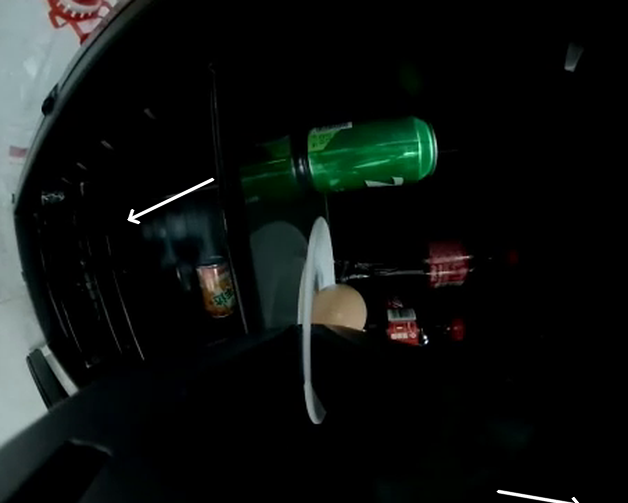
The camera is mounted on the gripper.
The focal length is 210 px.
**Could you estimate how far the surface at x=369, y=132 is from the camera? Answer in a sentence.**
The surface at x=369, y=132 has a depth from the camera of 15.2 centimetres.

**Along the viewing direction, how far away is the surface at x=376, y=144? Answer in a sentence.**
In camera coordinates, the surface at x=376, y=144 has a depth of 15.2 centimetres.

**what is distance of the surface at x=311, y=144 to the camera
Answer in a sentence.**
The surface at x=311, y=144 lies at roughly 16.3 centimetres from the camera.

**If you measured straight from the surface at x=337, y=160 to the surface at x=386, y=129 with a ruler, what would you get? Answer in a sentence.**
From the surface at x=337, y=160 to the surface at x=386, y=129 it is 4.8 centimetres.

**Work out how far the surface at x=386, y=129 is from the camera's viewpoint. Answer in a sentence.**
Measured from the camera, the surface at x=386, y=129 is 14.9 centimetres away.

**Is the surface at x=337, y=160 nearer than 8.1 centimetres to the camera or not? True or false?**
False

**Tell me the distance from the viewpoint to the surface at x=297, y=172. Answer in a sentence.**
In camera coordinates, the surface at x=297, y=172 has a depth of 17.0 centimetres.

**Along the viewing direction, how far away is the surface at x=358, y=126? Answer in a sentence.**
The surface at x=358, y=126 lies at roughly 15.5 centimetres from the camera.

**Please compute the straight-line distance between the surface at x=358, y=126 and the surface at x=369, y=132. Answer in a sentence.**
The vector from the surface at x=358, y=126 to the surface at x=369, y=132 has a length of 1.1 centimetres.

